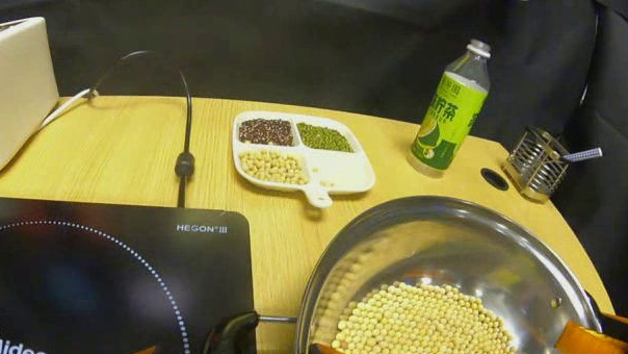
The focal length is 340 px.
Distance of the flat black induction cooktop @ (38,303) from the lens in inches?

About 4.7 in

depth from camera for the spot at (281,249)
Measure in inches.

About 9.8 in

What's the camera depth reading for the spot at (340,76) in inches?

About 23.0 in

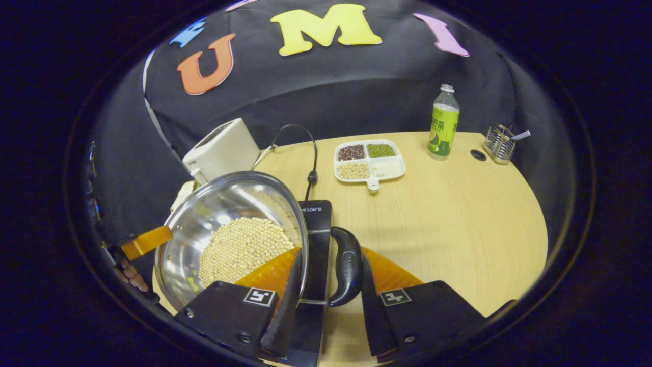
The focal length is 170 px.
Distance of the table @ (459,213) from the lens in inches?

About 8.9 in

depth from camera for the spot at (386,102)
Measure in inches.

About 19.0 in

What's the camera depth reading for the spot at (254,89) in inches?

About 17.7 in

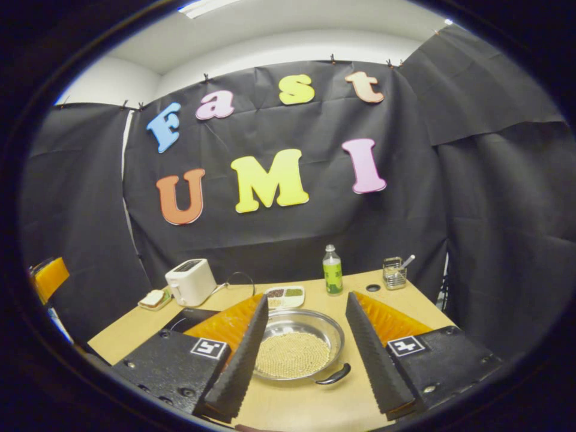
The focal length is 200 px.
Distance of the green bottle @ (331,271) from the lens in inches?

About 24.3 in

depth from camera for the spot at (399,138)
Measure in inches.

About 32.3 in

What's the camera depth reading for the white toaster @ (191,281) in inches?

About 24.5 in

